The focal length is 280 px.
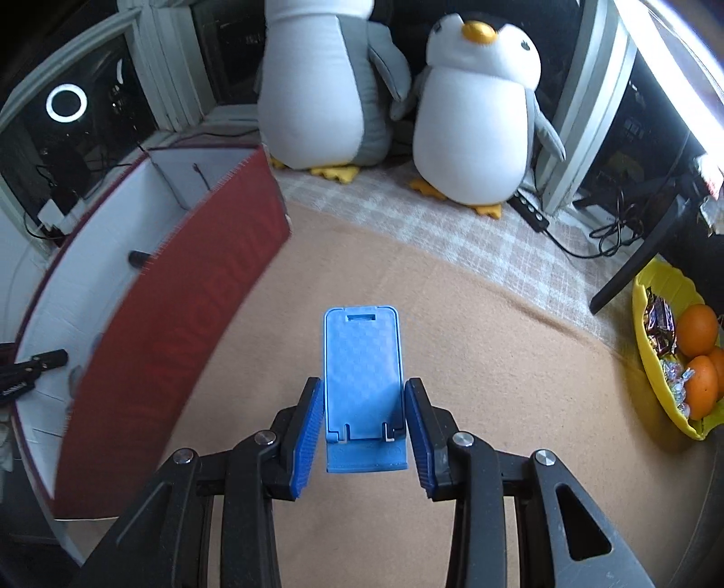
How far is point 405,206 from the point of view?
0.28 metres

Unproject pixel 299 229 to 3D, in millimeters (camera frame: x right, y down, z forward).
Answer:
(-63, -83, 263)

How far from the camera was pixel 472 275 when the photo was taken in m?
0.23

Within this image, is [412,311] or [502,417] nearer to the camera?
[502,417]

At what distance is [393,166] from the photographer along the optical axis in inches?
12.32

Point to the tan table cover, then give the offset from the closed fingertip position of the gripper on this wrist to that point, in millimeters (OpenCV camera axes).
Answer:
(475, 362), offset (85, 1, 70)

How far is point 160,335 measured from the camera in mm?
144

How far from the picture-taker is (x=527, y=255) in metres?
0.25

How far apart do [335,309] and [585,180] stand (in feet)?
1.15

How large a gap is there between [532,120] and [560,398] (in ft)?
0.81

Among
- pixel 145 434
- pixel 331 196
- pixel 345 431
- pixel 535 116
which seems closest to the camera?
pixel 345 431

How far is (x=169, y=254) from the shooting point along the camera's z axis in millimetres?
132

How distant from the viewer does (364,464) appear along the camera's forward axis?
0.11 metres

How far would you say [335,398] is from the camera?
11.8cm

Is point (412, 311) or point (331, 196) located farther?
point (331, 196)

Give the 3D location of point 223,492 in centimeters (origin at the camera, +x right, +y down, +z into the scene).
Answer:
(-4.1, 5.2, 6.1)

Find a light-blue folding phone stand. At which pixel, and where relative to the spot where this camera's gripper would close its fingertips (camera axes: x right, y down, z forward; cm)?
(362, 385), offset (-0.1, -0.5, -0.9)

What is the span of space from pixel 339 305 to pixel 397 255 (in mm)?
71

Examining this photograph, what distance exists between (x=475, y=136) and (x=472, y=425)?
0.777 feet
